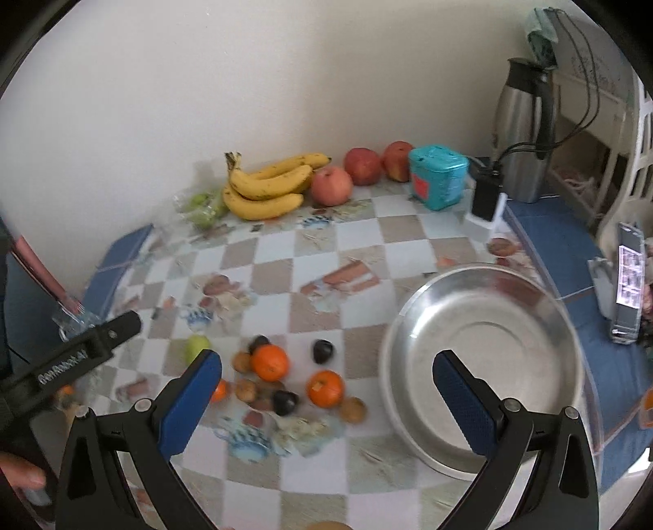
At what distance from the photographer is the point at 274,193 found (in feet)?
1.373

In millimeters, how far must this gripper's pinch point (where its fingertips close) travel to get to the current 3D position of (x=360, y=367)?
139

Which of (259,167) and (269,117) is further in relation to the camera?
(259,167)

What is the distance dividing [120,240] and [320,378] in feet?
2.678

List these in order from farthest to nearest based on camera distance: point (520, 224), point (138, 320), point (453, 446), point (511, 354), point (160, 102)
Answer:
point (160, 102), point (520, 224), point (511, 354), point (453, 446), point (138, 320)

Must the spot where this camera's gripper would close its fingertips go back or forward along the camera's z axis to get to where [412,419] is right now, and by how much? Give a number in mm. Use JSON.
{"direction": "forward", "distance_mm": 67}

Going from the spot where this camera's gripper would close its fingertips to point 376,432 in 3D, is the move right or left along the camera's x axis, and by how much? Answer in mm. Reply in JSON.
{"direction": "right", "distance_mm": 48}

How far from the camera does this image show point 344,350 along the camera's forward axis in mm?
268

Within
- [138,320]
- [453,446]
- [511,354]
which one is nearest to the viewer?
[138,320]

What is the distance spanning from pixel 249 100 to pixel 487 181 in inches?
18.07

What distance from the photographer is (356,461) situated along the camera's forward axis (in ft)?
0.627

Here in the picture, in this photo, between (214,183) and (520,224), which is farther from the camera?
(214,183)

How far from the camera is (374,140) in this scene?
1.523ft

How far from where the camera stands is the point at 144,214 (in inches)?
23.10

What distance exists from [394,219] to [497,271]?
0.183 m

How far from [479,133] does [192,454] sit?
0.777 m

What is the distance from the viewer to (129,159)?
1.500 feet

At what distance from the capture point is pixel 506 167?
1.101ft

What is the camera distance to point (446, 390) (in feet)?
0.294

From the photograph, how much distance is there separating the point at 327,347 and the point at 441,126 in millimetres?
503

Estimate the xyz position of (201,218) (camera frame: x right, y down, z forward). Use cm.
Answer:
(-25.5, -12.7, 45.9)

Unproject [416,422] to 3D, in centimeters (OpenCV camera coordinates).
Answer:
(8.6, 13.3, 19.7)

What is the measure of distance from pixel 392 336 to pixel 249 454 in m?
0.197

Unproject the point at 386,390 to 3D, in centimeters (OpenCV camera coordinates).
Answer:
(5.4, 9.7, 20.1)

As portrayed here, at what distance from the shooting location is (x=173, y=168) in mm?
498

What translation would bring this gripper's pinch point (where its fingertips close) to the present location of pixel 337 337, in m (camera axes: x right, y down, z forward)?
(0.013, 0.028, 0.150)

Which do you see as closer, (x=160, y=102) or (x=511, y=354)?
(x=511, y=354)
